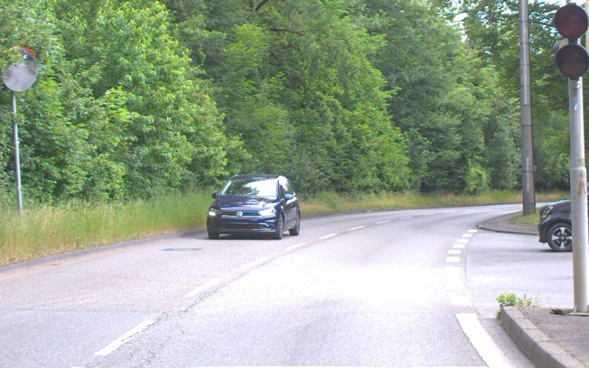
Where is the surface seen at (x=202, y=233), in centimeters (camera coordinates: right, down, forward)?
(-230, 123, 3952)

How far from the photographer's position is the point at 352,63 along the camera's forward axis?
64.1 meters

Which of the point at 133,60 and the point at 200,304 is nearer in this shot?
the point at 200,304

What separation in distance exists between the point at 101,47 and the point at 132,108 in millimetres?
1811

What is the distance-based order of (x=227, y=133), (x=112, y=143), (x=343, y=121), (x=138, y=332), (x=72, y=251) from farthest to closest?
1. (x=343, y=121)
2. (x=227, y=133)
3. (x=112, y=143)
4. (x=72, y=251)
5. (x=138, y=332)

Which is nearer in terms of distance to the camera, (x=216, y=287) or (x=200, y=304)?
(x=200, y=304)

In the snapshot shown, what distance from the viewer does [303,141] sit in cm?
6358

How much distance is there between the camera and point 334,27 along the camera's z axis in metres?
65.3

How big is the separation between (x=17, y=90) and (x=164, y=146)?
1002 centimetres

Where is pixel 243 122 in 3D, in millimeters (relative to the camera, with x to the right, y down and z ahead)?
(-1660, -2015, 51610)

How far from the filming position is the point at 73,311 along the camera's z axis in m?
18.0

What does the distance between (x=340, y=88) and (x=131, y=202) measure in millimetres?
31814

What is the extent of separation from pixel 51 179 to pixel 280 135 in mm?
23498

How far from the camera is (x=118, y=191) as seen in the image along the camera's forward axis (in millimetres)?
35066

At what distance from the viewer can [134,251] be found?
31591 millimetres

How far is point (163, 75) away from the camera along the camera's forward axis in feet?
123

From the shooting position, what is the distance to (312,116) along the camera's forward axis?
207 ft

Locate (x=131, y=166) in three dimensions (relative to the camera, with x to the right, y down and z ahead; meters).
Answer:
(-3.62, -0.39, 34.97)

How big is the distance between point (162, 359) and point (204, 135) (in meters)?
30.8

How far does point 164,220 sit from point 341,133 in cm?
3169

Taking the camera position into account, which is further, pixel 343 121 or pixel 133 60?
pixel 343 121

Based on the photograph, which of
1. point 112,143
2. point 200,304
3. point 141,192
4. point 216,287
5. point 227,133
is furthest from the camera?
point 227,133

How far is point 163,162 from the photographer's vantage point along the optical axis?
37317 mm
